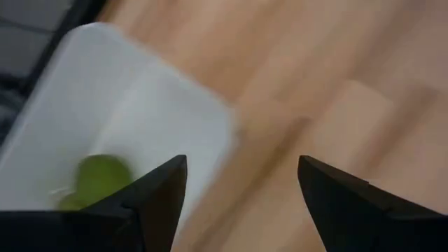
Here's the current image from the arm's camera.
1. does the tool need to go right to center on the white tray at 127,105
(1) No
(2) Yes
(1)
2. Along the gripper's forward direction, how far do the fingertips have left to the white tray at 127,105?
(1) 639 mm
(2) 60 mm
(3) 291 mm
(4) 133 mm
(4)
